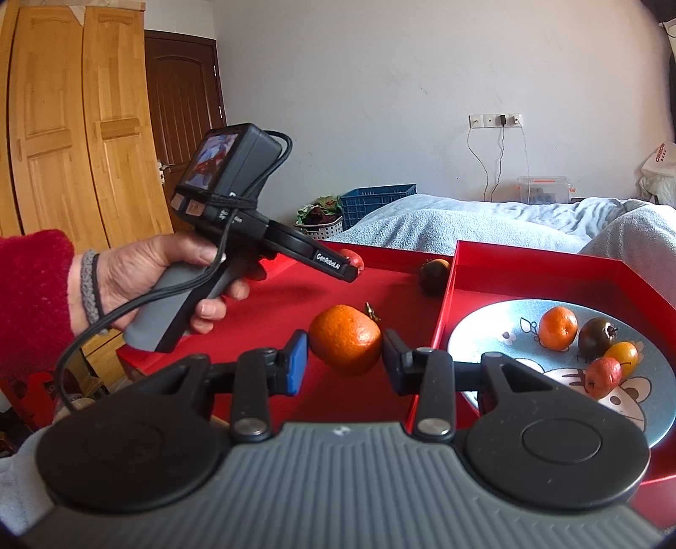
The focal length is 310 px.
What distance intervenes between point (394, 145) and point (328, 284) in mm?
1813

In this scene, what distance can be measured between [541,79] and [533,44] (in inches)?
9.88

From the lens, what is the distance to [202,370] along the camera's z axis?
80 mm

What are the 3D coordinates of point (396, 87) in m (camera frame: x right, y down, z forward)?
(0.351, -1.155, 1.832)

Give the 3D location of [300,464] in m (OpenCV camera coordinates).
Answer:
(-0.007, 0.035, 0.045)

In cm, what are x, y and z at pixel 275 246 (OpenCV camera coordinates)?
(-4.9, -1.1, 22.3)

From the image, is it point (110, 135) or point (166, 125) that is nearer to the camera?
point (110, 135)

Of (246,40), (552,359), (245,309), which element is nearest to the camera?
(552,359)

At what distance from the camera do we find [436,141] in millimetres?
1868

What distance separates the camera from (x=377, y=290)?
1.269ft

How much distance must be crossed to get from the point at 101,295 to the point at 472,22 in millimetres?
2268

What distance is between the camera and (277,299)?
37.5 centimetres

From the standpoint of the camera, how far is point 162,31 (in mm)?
1635

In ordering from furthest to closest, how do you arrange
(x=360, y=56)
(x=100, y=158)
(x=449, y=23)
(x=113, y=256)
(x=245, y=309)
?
1. (x=360, y=56)
2. (x=449, y=23)
3. (x=100, y=158)
4. (x=245, y=309)
5. (x=113, y=256)

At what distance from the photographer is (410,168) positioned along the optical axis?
6.569 ft

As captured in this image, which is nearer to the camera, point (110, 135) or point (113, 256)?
point (113, 256)

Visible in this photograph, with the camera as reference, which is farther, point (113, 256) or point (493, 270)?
point (493, 270)

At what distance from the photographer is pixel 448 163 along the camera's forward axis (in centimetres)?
188.6

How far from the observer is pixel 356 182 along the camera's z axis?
7.163ft

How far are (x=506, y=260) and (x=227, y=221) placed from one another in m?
0.32

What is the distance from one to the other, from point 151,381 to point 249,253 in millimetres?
182

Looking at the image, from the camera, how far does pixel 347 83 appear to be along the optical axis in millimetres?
1940

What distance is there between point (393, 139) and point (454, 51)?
75.8 cm
